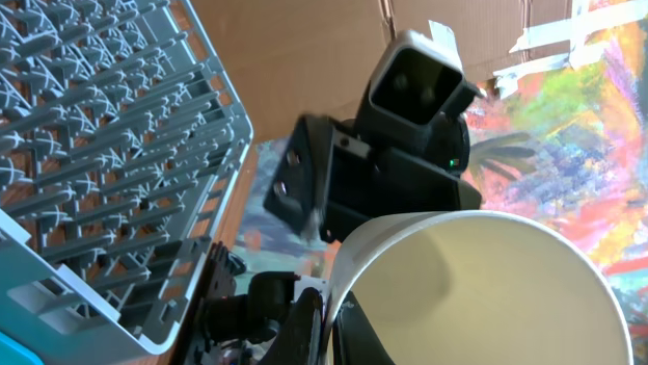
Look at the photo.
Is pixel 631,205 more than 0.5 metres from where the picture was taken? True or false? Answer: true
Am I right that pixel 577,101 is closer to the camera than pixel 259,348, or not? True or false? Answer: false
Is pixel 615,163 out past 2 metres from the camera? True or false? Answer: false
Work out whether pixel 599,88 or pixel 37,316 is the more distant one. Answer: pixel 599,88
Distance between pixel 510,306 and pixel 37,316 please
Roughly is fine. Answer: 0.33 metres
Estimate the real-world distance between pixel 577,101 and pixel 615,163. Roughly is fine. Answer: 0.25 metres
